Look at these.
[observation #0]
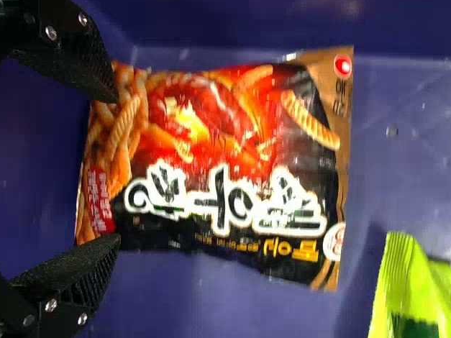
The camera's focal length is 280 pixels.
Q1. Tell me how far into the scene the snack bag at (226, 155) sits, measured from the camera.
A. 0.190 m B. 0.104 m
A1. A

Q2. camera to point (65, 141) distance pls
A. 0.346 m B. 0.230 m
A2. B

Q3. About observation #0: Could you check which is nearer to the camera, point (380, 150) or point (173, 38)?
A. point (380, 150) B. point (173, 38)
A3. A

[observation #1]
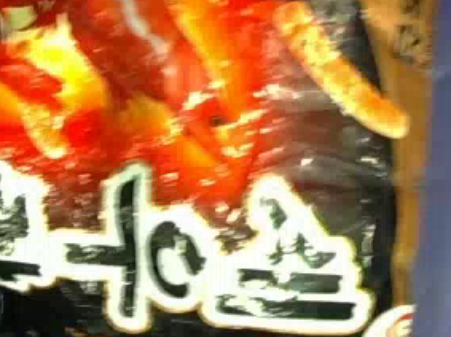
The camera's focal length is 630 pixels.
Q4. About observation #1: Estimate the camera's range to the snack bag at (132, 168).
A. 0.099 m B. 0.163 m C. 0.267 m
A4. B

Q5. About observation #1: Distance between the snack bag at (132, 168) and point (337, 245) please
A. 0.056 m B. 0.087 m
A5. A

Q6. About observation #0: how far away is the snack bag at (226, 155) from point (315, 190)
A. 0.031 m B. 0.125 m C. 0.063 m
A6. C

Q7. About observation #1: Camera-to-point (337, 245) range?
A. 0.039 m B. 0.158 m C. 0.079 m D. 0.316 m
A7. B

